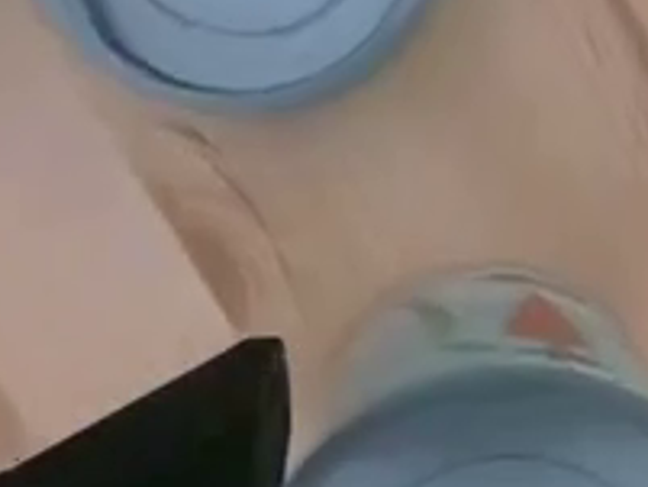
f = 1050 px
The camera is separated from the surface at [385, 127] by 7.5 in.
The z-distance from the camera to the surface at [40, 201] is 7.8 in.
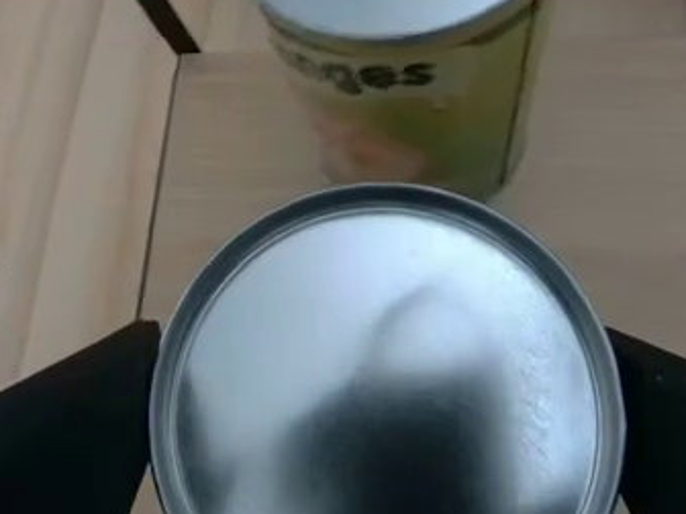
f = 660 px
The camera is separated from the silver-lidded can near [382, 392] by 3.7 in.
The z-distance from the camera to the surface at [633, 494] is 3.7 in.
